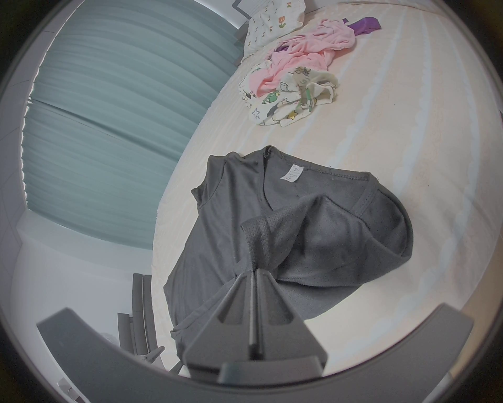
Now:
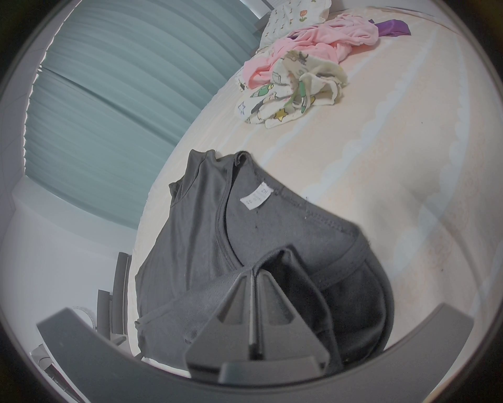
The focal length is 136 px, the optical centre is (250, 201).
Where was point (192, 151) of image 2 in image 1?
[210, 157]
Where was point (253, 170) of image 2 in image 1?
[283, 158]
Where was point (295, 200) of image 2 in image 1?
[322, 170]
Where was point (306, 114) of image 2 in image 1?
[312, 112]
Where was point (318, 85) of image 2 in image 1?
[319, 90]
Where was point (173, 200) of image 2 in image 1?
[199, 203]
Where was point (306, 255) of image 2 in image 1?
[339, 201]
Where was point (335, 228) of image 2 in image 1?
[354, 179]
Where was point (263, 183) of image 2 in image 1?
[294, 165]
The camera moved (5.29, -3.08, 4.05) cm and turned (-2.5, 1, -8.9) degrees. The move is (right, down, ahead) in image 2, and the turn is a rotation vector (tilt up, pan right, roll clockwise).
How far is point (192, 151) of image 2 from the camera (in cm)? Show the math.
Match in image 1: (210, 157)
Lens distortion: too large to triangulate
Depth ≈ 31.8 cm
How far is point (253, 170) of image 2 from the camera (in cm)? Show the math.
Match in image 1: (283, 158)
Lens distortion: small
With the camera's turn undone = (283, 158) rotated by (2.5, -1, 8.9) degrees = (288, 157)
Disparity in x = 288 - 253 = 35 px
Pixels from centre = 288 - 250 = 38 px
Depth = (focal length × move right - pixels from centre × move ahead) / disparity = (136 × 5.29 - 38 × 4.05) / 35 = (719.44 - 153.9) / 35 = 565.54 / 35 = 16.2 cm
